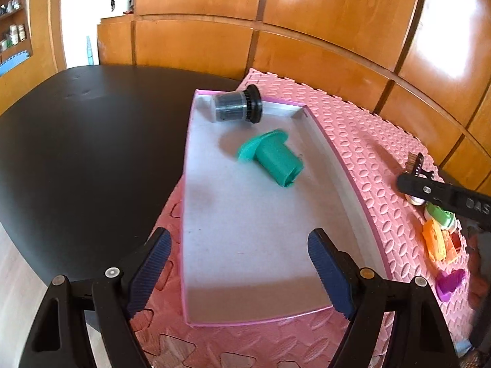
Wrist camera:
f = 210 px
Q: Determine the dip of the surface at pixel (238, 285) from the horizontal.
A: 4 degrees
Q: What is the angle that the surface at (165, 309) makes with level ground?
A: 1 degree
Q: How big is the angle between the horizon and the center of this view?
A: 48 degrees
